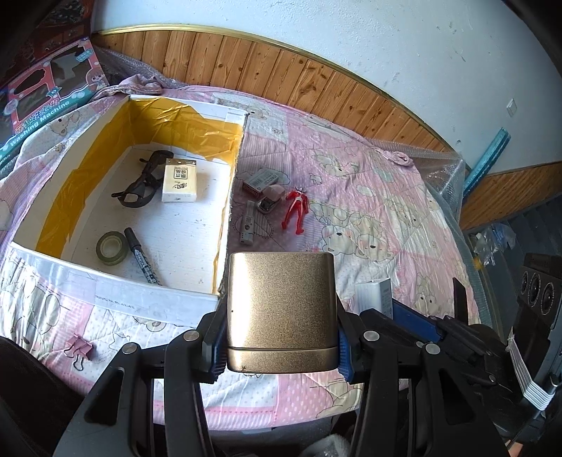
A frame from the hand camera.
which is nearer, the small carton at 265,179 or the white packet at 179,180 The white packet
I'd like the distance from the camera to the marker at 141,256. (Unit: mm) 231 millimetres
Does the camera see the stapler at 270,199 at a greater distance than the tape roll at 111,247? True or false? True
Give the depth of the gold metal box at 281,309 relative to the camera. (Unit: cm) 8.4 centimetres
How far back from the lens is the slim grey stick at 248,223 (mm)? 331 millimetres
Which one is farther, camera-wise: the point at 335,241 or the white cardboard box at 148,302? The point at 335,241
